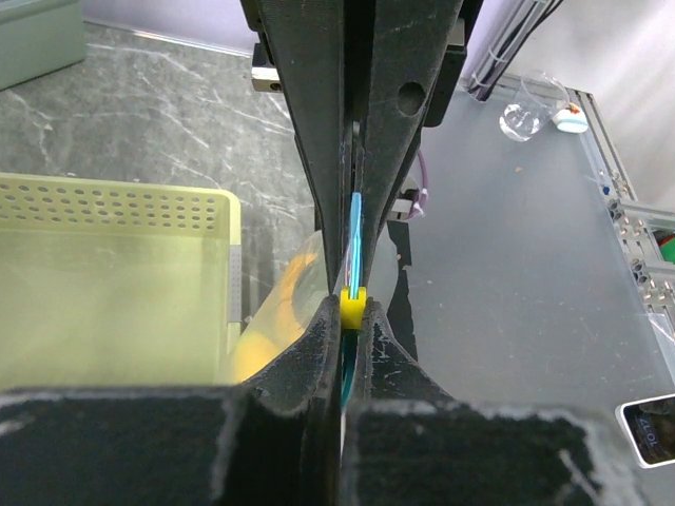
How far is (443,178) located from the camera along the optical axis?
0.676 m

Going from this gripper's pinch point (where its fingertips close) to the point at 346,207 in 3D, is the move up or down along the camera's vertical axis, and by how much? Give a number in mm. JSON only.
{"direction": "up", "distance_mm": 33}

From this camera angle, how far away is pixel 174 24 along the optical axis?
2.332 feet

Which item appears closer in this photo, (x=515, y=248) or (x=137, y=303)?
(x=137, y=303)

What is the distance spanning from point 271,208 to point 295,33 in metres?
0.471

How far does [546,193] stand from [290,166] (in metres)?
0.417

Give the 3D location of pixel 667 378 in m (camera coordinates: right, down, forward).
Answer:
(0.460, 0.176, 0.593)

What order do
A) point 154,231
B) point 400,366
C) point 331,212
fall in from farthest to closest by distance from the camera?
1. point 154,231
2. point 331,212
3. point 400,366

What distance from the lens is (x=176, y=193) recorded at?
1.536 feet

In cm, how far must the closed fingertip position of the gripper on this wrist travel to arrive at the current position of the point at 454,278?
46.3

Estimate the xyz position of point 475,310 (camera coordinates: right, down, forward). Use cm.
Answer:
(17.7, 7.4, 57.2)

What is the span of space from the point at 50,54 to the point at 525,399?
0.711 m

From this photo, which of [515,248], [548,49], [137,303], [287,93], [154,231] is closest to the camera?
[287,93]

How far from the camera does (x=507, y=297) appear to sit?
59.5cm

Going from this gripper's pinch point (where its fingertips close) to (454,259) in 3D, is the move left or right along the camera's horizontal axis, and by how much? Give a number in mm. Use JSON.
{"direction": "right", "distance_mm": 151}

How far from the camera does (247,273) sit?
528mm

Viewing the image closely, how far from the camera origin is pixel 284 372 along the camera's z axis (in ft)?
0.288

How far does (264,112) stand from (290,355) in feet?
2.006

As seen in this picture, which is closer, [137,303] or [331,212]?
[331,212]

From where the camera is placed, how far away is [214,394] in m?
0.036

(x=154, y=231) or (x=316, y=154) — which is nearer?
(x=316, y=154)

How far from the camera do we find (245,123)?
640 millimetres

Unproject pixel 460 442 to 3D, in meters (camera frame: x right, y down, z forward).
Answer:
(0.009, 0.013, 0.031)

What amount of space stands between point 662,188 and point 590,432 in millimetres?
1663

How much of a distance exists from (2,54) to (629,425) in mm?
852

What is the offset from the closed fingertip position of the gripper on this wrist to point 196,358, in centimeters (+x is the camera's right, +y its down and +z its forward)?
(-14.7, 8.8, 31.9)

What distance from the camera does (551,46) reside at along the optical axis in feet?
2.847
